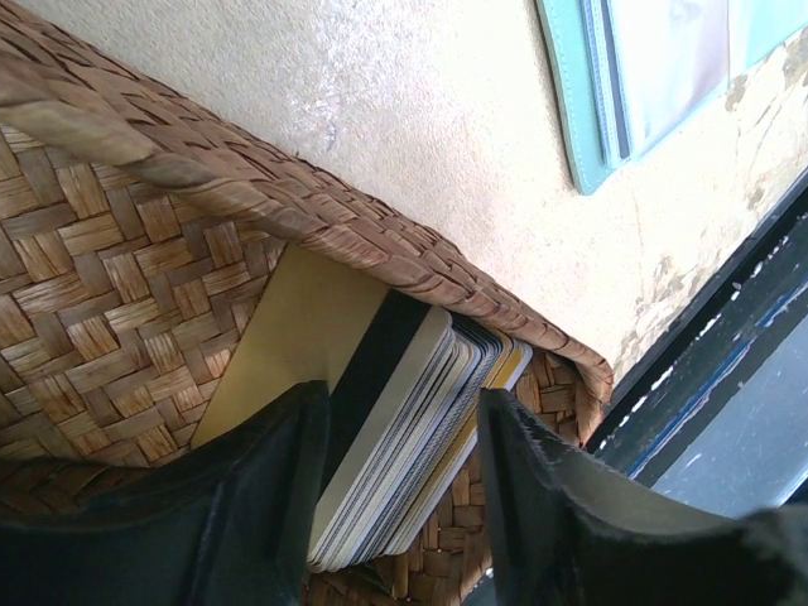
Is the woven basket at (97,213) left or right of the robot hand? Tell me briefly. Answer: From the hand's current position, the woven basket at (97,213) is to the left.
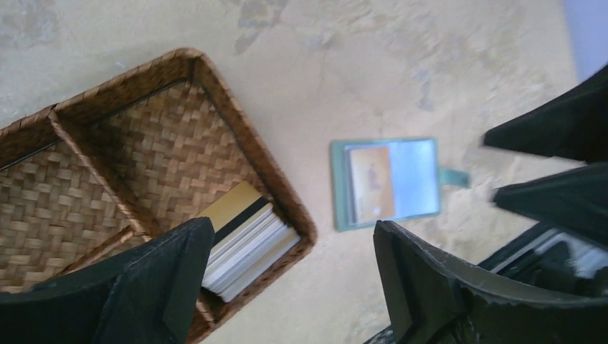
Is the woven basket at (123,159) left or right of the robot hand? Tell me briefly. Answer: From the hand's current position, the woven basket at (123,159) is to the left.
